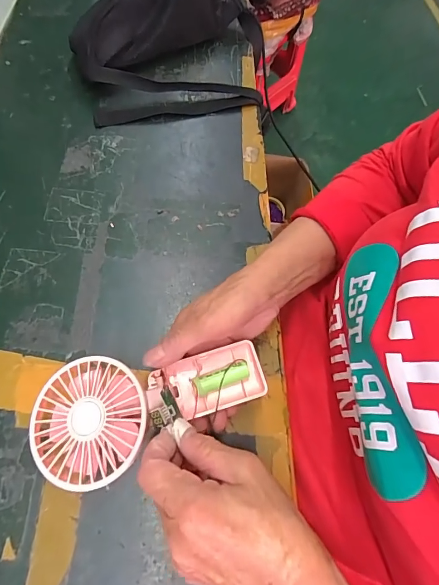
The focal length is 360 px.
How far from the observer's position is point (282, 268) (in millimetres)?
318

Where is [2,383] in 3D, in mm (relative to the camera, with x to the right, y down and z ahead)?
(-197, 76, 330)

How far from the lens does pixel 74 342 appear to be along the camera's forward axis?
1.147 ft

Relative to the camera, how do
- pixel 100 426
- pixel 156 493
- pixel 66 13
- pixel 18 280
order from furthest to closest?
pixel 66 13, pixel 18 280, pixel 100 426, pixel 156 493

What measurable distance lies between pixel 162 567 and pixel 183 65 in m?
0.567

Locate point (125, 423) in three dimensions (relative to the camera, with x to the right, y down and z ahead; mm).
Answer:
(-74, 93, 296)

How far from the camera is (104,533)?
12.35 inches

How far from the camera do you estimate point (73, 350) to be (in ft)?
1.139

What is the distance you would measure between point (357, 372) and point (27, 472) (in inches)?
10.66

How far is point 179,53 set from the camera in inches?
18.66

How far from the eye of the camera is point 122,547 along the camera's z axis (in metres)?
0.313

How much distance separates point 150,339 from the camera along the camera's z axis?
0.361 m

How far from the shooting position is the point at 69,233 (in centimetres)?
37.9

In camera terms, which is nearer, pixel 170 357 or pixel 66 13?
pixel 170 357

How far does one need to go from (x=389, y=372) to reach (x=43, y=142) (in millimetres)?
440

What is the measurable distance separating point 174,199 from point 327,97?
134.4 centimetres

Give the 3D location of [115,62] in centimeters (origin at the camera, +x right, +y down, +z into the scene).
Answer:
(-14.3, -31.6, 42.2)

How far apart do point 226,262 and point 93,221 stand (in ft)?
0.517

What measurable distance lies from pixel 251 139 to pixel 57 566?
1.487ft

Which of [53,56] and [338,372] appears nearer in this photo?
[338,372]

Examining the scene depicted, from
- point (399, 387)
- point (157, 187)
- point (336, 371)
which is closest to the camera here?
point (399, 387)

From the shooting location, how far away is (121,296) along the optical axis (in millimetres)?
369
